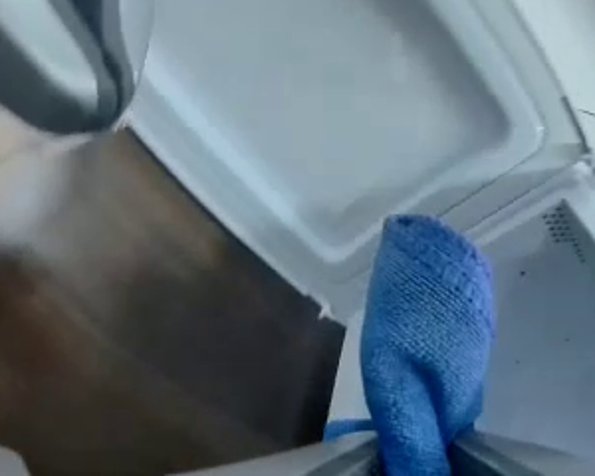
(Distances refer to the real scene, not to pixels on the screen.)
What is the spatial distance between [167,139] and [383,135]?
0.171 meters

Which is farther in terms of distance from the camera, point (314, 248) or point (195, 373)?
point (314, 248)

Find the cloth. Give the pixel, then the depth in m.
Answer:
(425, 334), 0.079 m

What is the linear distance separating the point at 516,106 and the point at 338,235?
15.8cm

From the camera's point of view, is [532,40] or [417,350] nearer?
[417,350]

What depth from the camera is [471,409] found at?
0.073 m

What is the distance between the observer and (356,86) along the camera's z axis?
183 mm

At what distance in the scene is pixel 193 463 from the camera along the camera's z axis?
0.157 m

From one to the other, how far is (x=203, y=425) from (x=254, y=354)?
0.208 ft

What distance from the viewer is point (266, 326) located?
0.795 ft

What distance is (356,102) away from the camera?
188 mm

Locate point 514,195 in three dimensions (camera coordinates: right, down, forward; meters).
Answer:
(0.134, -0.033, 0.157)

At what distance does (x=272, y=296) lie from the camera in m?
0.262

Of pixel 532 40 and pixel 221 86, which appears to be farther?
pixel 221 86

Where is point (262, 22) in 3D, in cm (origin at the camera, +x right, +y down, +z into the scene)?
(-3.1, -13.6, 18.6)

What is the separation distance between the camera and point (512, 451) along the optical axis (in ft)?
0.186

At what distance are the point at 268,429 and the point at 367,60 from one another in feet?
0.808

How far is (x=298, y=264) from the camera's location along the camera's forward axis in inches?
10.25
